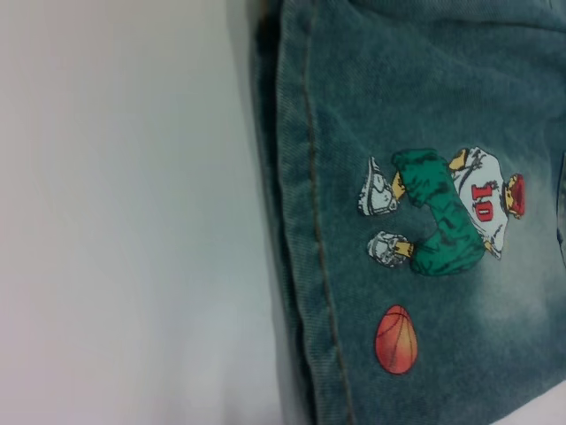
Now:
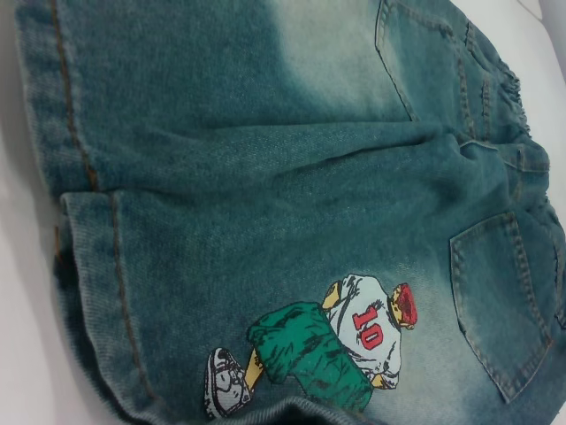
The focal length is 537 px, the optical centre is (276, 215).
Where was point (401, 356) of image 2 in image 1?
[504, 239]
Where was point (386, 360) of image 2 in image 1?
[493, 237]
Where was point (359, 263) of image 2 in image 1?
[486, 140]
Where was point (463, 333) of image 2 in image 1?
[559, 242]
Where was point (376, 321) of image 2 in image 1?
[490, 199]
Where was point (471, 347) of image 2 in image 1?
[563, 258]
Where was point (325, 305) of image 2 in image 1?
[451, 166]
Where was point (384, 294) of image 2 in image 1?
[501, 178]
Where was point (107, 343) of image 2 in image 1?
[288, 107]
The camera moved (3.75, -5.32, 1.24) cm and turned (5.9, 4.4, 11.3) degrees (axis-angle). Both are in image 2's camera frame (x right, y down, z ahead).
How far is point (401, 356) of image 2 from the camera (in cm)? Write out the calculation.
Match in image 1: (504, 239)
Lens distortion: small
Corrected for the turn = (504, 239) rotated by (-5.9, -4.4, -11.3) degrees = (464, 253)
Disparity in y = 253 - 356 = -103 px
Pixels from centre = 253 - 215 = 38 px
Depth = (focal length × move down - pixels from centre × move ahead) / disparity = (537 × (-5.32) - 38 × 1.24) / (-103) = (-2856.84 - 47.12) / (-103) = -2903.96 / (-103) = 28.2 cm
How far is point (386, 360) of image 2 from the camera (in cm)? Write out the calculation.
Match in image 1: (493, 237)
Lens distortion: small
Corrected for the turn = (493, 237) rotated by (-5.9, -4.4, -11.3) degrees = (453, 253)
Disparity in y = 253 - 360 = -107 px
Pixels from centre = 253 - 215 = 38 px
Depth = (focal length × move down - pixels from centre × move ahead) / disparity = (537 × (-5.32) - 38 × 1.24) / (-107) = (-2856.84 - 47.12) / (-107) = -2903.96 / (-107) = 27.1 cm
